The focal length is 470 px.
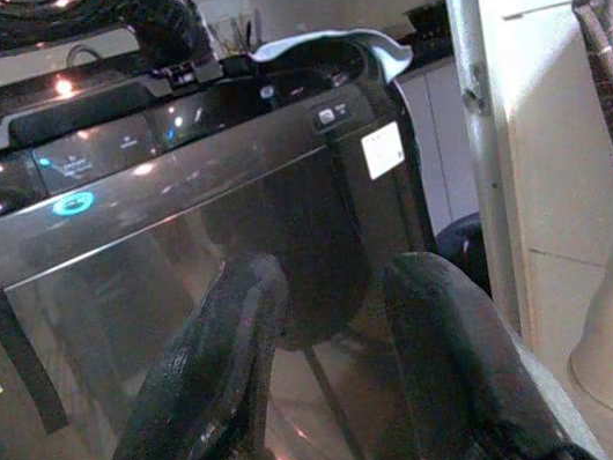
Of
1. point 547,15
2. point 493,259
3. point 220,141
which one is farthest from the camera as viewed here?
point 493,259

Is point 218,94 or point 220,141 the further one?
point 218,94

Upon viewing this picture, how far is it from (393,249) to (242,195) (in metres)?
0.183

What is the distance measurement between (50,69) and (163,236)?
0.499 meters

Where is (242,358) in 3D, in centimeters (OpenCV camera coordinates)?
(-0.9, 1.8, 6.4)

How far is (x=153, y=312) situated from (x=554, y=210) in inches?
16.14

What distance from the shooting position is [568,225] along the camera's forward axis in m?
0.489

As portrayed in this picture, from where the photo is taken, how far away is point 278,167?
39.8 cm

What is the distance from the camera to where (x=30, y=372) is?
0.322m

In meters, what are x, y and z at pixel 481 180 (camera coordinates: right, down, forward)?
(0.209, -0.059, 0.565)

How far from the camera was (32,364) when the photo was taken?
32.2cm

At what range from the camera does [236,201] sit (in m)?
0.380

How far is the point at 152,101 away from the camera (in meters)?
0.737

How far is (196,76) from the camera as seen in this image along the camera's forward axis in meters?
0.753

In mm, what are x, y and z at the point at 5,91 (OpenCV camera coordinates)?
(-424, -195, 648)

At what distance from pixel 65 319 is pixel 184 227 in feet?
0.345

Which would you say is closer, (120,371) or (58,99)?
(120,371)

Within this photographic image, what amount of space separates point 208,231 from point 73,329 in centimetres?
11.9

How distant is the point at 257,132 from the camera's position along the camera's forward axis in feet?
1.270

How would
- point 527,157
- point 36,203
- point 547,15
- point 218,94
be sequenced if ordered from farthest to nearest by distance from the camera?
point 218,94 → point 527,157 → point 547,15 → point 36,203

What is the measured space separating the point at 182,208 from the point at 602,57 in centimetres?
30.8

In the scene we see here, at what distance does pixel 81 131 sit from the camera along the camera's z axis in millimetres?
658

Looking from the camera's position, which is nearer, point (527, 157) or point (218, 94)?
point (527, 157)
